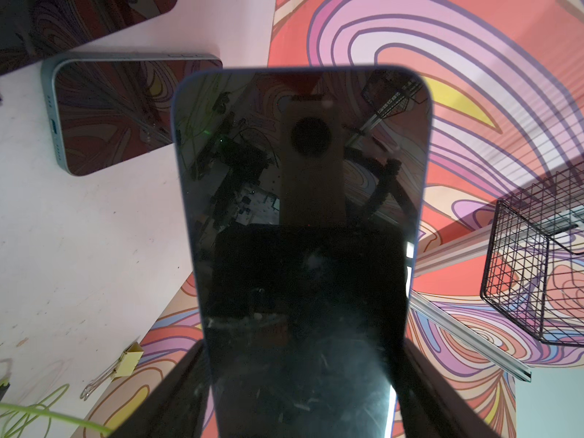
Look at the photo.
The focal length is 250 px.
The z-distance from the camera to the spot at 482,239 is 42.9 cm.
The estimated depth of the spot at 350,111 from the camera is 6.9 cm.
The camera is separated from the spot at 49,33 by 11.6 cm.
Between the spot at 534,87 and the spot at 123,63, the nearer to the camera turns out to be the spot at 123,63.
